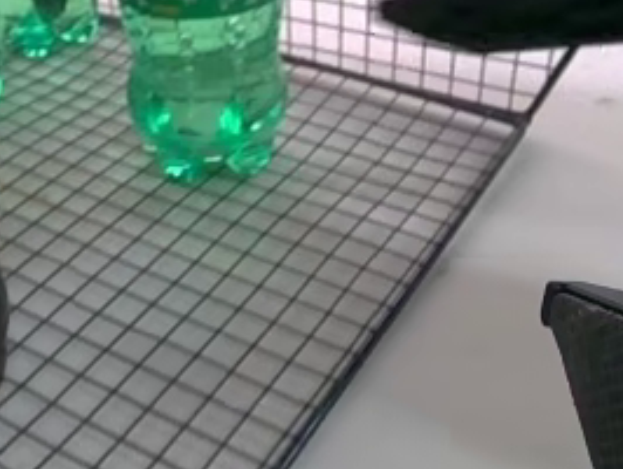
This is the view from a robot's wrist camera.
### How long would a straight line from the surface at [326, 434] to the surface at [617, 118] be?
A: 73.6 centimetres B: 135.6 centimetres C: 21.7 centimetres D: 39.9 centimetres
C: 21.7 centimetres

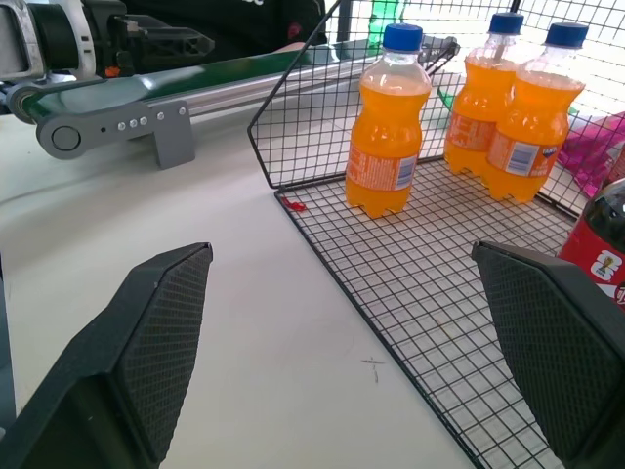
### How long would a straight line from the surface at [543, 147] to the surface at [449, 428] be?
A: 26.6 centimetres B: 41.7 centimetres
A: 26.6 centimetres

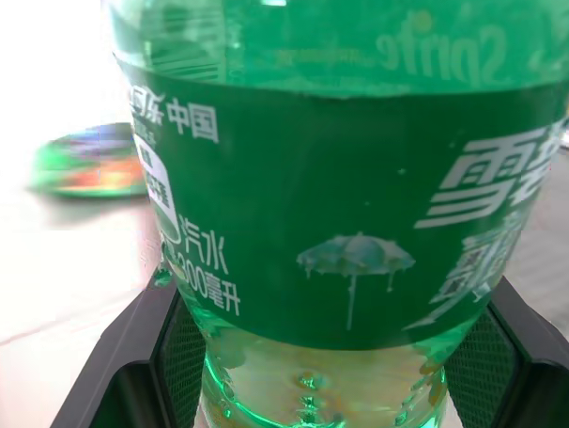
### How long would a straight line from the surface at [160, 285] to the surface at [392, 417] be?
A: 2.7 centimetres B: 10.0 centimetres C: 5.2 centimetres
C: 5.2 centimetres

